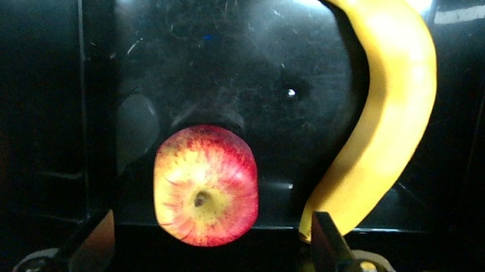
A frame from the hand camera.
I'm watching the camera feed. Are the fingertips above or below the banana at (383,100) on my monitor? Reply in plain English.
In the camera image, the fingertips are below the banana at (383,100).
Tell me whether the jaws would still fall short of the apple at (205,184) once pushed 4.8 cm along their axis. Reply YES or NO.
NO.
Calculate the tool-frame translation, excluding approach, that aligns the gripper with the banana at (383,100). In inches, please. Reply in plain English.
To center the banana at (383,100) on the tool axis, the gripper moves 4.2 in right and 2.3 in up.
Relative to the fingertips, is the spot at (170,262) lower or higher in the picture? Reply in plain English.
The spot at (170,262) is lower in the picture.
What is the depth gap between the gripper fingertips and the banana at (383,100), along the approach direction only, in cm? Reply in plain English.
Moving straight along its axis, the tool tip reaches the level of the banana at (383,100) after 5.7 cm.
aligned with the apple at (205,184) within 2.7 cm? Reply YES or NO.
YES.
